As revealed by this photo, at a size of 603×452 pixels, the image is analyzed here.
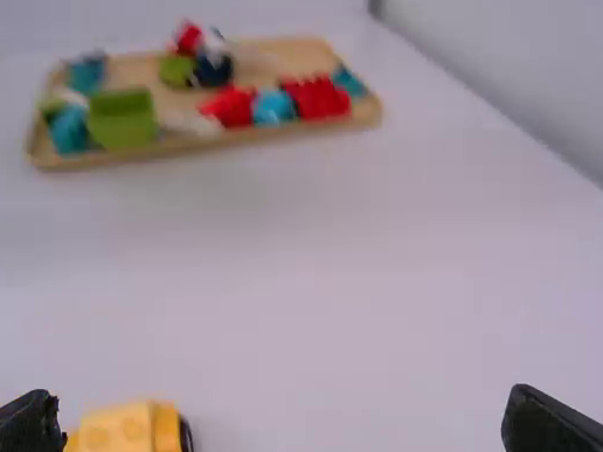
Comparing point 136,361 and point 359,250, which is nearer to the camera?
point 136,361

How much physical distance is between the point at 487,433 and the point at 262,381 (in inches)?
4.81

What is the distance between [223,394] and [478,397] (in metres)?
0.141

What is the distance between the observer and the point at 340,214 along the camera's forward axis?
0.372 m

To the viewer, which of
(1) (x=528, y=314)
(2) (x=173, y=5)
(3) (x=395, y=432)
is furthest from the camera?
(2) (x=173, y=5)

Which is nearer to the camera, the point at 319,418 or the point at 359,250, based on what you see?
the point at 319,418

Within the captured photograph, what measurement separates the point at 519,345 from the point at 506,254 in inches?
3.18

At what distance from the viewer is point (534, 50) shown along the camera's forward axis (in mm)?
502

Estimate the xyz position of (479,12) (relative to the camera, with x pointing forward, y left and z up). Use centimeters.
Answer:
(57.1, -21.4, 25.7)

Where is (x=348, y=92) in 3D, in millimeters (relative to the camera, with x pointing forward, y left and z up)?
(519, -52, 148)

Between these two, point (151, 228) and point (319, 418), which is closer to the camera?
point (319, 418)

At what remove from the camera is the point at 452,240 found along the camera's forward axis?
34.9 cm

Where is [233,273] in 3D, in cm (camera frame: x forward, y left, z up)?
(32.2, 4.9, -3.4)

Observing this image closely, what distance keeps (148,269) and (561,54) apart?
44.4cm

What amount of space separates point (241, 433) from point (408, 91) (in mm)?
433

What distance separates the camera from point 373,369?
0.264m

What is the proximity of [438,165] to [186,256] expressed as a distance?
240 mm

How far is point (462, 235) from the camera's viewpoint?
1.155ft

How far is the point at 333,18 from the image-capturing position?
29.51 inches

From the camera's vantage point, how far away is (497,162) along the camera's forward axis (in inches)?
16.82

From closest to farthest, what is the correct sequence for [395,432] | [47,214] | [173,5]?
[395,432] < [47,214] < [173,5]

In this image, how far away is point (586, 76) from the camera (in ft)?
1.476

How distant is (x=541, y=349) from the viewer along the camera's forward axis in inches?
10.83
